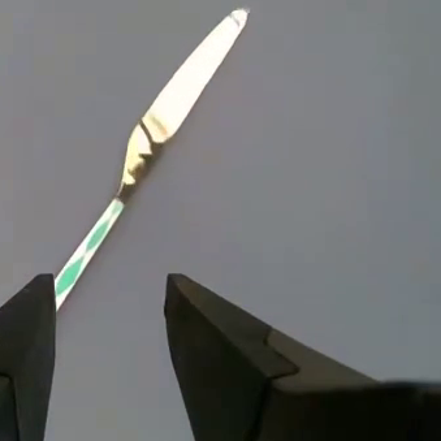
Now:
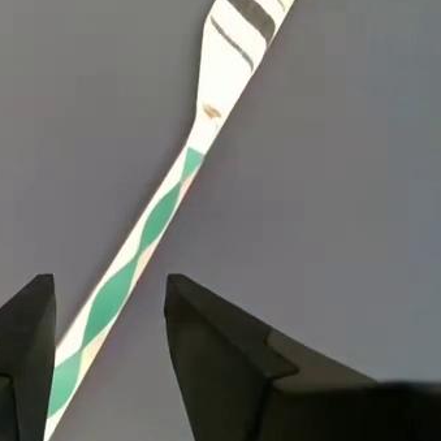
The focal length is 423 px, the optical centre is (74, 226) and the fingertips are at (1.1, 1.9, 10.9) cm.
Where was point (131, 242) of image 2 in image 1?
[81, 248]
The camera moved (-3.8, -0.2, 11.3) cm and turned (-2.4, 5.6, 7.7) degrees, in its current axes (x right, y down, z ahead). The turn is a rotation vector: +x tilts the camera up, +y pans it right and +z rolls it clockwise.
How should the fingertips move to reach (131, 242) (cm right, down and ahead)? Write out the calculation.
Match in image 1: (81, 248)
Lens distortion: small
With the camera's turn undone = (81, 248) rotated by (2.4, -5.6, -7.7) degrees = (41, 232)
Shift in x = 41 - 131 = -90 px
Pixels from centre = 41 - 74 = -33 px
Depth = (focal length * move right - pixels from centre * move ahead) / shift = (423 * (-3.8) - (-33) * 11.3) / (-90) = (-1607.4 - (-372.9)) / (-90) = -1234.5 / (-90) = 13.7 cm
Right of the camera = (x - centre x) * depth / focal length = (131 - 74) * 13.7 / 423 = 1.8 cm
Down from the camera = (y - centre y) * depth / focal length = (242 - 226) * 13.7 / 423 = 0.5 cm
From the fingertips = (right, down, depth) - fingertips = (1.8, 0.5, 13.7) - (1.1, 1.9, 10.9) = (0.7, -1.4, 2.8) cm
If I closed now, would that point be between the fingertips? no
